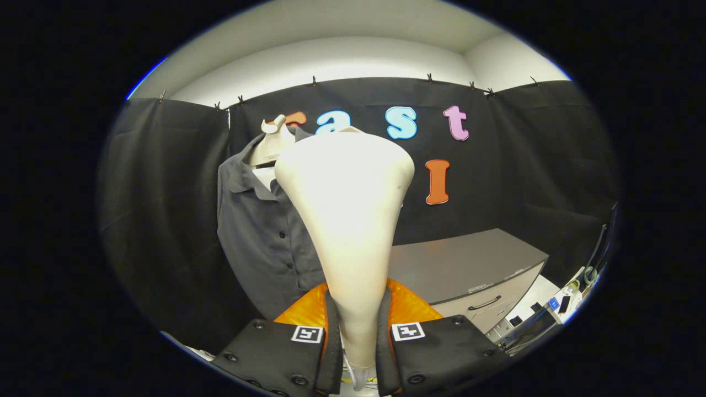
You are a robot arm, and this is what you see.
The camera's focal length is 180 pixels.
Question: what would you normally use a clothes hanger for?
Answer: It's used to hang up clothes so they keep their shape and don't crease.

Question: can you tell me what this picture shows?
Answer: A fisheye view of a gripper holding a pale cream object that widens toward the top, with a dark button-front shirt on a hanger, a grey-topped cabinet and colourful letters on black curtains behind it.

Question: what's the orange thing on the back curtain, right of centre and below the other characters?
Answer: It's an orange cutout shaped like a capital letter I.

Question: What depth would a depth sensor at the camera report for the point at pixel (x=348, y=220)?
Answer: 4.2 inches.

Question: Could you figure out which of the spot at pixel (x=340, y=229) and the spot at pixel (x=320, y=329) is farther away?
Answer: The spot at pixel (x=340, y=229).

